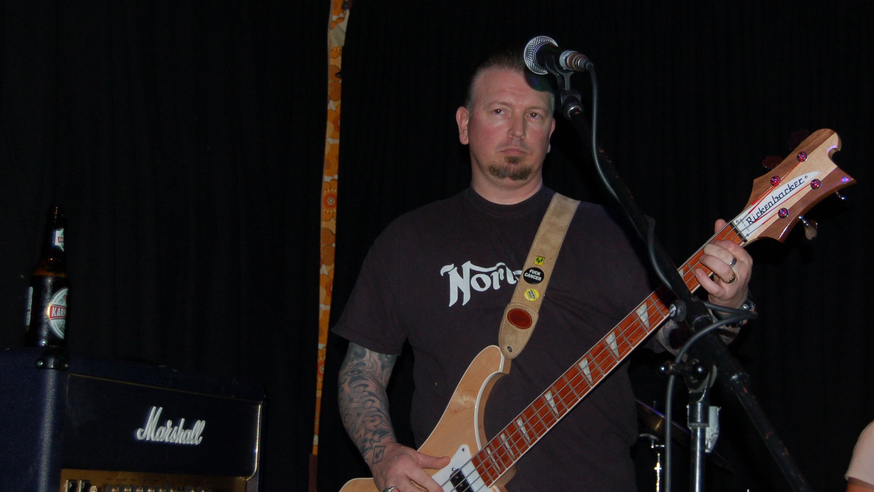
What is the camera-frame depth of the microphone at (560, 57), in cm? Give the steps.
Edges: (523, 58), (588, 58)
Physical size across the line of sight ≈ 8.4 cm
Size in the image = 588 − 523 = 65 px
Focal length ≈ 1520 px
Depth = focal length × physical size ÷ size in the image = 1520 × 8.4 ÷ 65 = 196.4 cm
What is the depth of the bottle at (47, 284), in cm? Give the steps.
Edges: (52, 206), (44, 346)
Physical size across the line of sight ≈ 23.5 cm
Size in the image = √((52 − 44)² + (346 − 206)²) = 140 px
Depth = focal length × physical size ÷ size in the image = 1520 × 23.5 ÷ 140 = 255.1 cm
